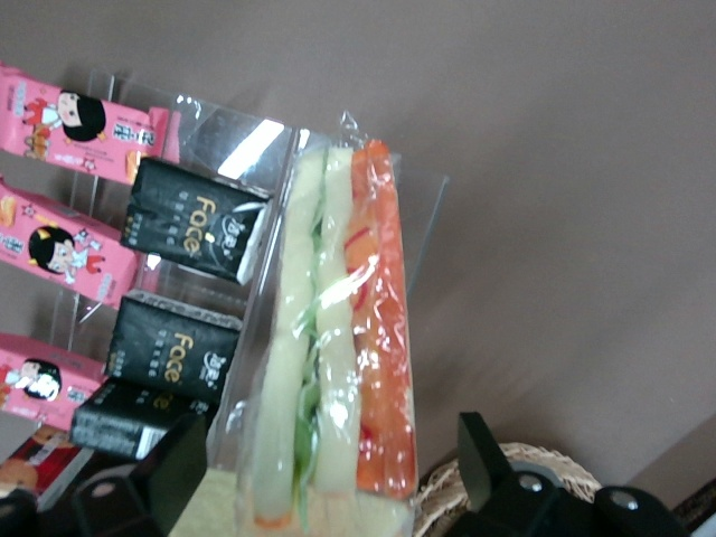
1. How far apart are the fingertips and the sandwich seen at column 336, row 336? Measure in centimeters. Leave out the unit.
3.1
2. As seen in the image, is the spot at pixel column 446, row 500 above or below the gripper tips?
below
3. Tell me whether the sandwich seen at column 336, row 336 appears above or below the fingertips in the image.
above
